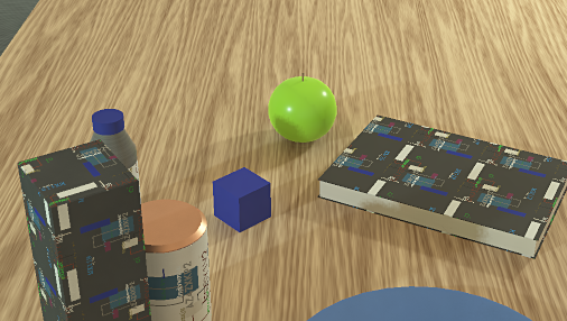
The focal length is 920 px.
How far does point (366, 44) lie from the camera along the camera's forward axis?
1.35m

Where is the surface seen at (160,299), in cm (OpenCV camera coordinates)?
(-10.1, 11.4, 77.4)

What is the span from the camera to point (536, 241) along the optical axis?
2.958ft

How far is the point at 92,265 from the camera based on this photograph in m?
0.67

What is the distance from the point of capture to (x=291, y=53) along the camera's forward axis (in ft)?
4.35

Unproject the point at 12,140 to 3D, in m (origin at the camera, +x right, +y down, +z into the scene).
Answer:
(-0.317, -0.023, 1.112)

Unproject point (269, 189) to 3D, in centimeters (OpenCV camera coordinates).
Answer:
(-1.4, 2.9, 95.6)

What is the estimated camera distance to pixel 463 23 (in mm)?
1425

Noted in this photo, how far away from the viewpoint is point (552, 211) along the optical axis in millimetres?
965

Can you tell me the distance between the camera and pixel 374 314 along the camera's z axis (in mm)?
818

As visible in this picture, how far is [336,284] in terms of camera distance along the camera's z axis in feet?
2.89

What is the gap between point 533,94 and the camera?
47.87 inches
